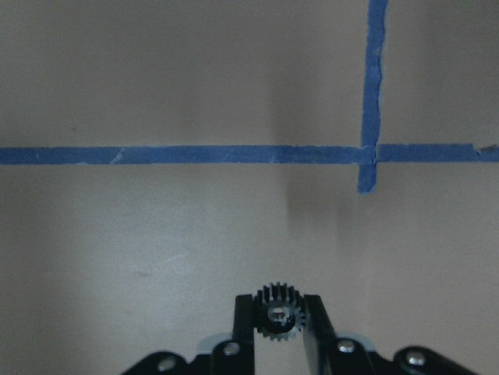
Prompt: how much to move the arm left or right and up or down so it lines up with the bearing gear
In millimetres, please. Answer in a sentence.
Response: In the plane at right angles to the fingers, the tool must move to align with the bearing gear by 0 millimetres to the right and 7 millimetres up.

